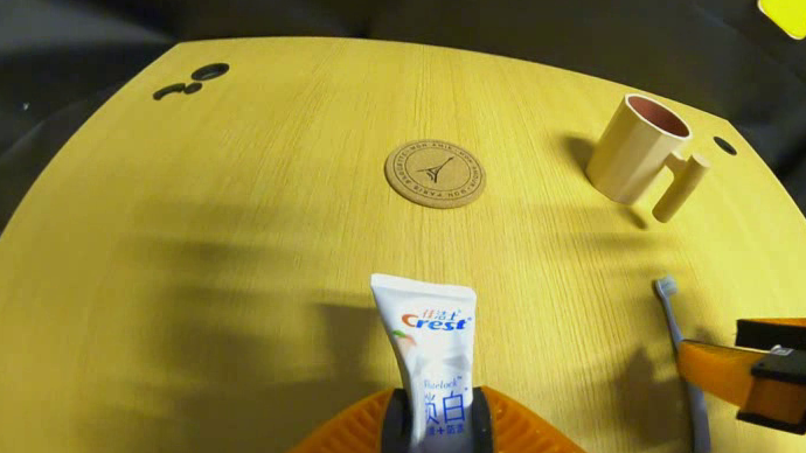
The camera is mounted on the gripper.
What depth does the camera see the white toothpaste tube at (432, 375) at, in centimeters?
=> Its depth is about 12.2 cm.
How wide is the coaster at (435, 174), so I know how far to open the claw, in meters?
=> Best guess: 0.093 m.
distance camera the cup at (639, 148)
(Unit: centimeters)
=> It's roughly 30.1 cm from the lens.
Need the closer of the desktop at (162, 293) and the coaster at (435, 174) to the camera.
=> That would be the desktop.
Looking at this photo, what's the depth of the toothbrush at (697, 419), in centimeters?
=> Roughly 21.1 cm from the viewpoint.
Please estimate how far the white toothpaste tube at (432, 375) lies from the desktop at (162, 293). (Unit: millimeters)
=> Looks like 215 mm.
